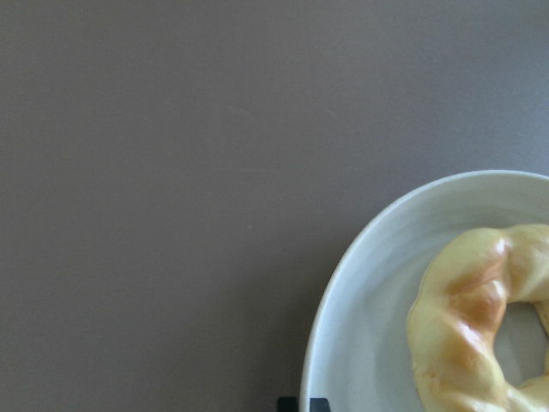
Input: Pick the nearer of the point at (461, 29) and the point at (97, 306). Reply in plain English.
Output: Comparing the point at (461, 29) and the point at (97, 306), the smaller distance from the camera belongs to the point at (97, 306).
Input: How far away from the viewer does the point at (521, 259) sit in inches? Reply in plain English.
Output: The camera is separated from the point at (521, 259) by 6.2 inches.
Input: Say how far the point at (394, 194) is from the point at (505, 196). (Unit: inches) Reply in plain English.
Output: The point at (394, 194) and the point at (505, 196) are 1.9 inches apart.
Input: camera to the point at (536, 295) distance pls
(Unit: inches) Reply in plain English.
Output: The point at (536, 295) has a depth from the camera of 6.5 inches.
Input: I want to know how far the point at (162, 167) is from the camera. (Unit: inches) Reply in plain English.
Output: The photo places the point at (162, 167) at a depth of 6.8 inches.
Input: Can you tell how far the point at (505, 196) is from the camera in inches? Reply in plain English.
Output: The point at (505, 196) is at a depth of 6.9 inches.
